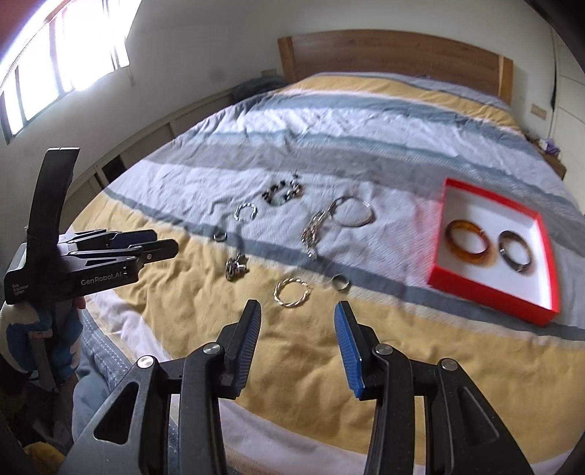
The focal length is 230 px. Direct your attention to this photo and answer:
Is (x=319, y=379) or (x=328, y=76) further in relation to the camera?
(x=328, y=76)

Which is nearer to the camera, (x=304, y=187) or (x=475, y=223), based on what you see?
(x=475, y=223)

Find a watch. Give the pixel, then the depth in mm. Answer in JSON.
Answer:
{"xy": [237, 269], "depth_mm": 294}

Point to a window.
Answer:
(55, 48)

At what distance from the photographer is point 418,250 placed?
27.4cm

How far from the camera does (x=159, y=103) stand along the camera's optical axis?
1.126 metres

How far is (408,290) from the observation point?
0.240m

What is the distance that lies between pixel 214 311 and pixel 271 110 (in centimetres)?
100.3

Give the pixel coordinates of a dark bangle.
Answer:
(515, 251)

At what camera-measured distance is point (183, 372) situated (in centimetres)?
6.3

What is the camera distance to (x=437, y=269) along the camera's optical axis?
21.1cm

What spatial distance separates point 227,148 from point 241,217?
39.3 cm

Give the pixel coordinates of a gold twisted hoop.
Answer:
(292, 291)

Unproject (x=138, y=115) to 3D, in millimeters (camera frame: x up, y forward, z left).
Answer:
(896, 1029, 1067)

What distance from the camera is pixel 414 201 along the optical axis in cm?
33.6

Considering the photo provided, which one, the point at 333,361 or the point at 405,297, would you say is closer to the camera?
the point at 333,361

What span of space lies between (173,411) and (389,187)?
0.454 meters

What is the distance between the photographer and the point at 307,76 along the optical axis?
1477 millimetres

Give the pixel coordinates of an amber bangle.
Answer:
[469, 243]

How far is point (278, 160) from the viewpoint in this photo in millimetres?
501

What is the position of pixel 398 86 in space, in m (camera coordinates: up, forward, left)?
(0.962, 0.973, -0.595)

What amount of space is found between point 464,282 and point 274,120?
845 mm

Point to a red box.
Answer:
(548,263)
